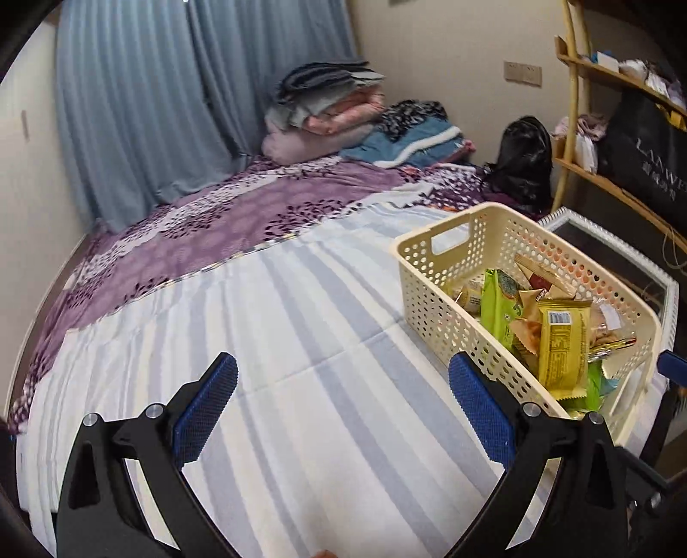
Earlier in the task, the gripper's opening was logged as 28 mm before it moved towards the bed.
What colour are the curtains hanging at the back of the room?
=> The curtains are a greyish blue.
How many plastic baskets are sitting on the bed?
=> There is one plastic basket on the bed.
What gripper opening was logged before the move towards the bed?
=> 28 mm
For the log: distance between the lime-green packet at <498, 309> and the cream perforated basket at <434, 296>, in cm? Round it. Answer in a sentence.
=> The 3D distance between the lime-green packet at <498, 309> and the cream perforated basket at <434, 296> comes to 8 centimetres.
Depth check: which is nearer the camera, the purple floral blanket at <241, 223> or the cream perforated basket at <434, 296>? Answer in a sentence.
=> Between the purple floral blanket at <241, 223> and the cream perforated basket at <434, 296>, the one that comes first in depth is the cream perforated basket.
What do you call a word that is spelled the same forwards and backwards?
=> A word spelled the same in both directions is called a palindrome.
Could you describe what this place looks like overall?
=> It looks like a bedroom, with a bed covered by striped and patterned fabric and a pile of folded bedding and clothes at the far end. A plastic basket of snack packets sits on the right, near a wooden shelf holding various items. Black gripper parts with blue pads show along the bottom.
